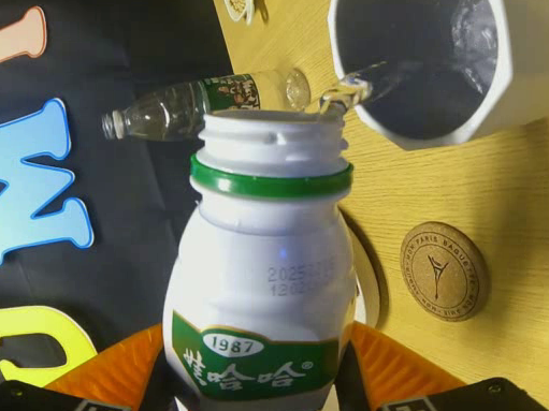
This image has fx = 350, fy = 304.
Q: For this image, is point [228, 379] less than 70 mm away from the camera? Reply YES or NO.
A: NO
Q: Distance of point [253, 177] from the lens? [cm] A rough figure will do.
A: Around 8 cm.
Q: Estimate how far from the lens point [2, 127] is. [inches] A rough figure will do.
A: I'd estimate 22 in.
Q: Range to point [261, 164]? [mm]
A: It's roughly 81 mm from the lens.
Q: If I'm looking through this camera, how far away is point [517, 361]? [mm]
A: I'd say 195 mm.
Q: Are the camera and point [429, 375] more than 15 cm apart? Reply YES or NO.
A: NO
